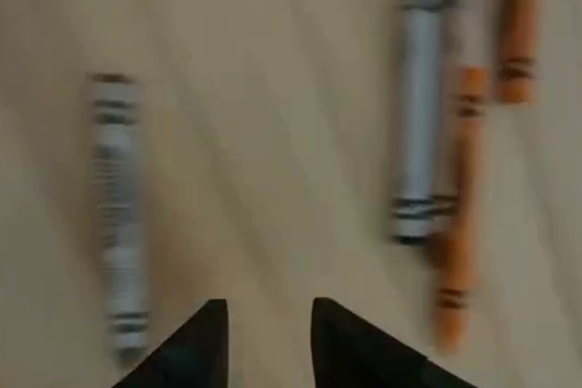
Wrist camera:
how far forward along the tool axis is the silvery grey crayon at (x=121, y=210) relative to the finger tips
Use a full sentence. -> The gripper's remaining advance to be level with the silvery grey crayon at (x=121, y=210) is 1.6 inches.
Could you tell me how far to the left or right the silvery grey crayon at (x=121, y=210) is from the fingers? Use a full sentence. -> Seen from the wrist camera, the silvery grey crayon at (x=121, y=210) is offset from the fingertips by 1.6 inches left.
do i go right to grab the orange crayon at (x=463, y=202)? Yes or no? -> Yes.
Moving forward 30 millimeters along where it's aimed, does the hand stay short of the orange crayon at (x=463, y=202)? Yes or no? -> Yes.
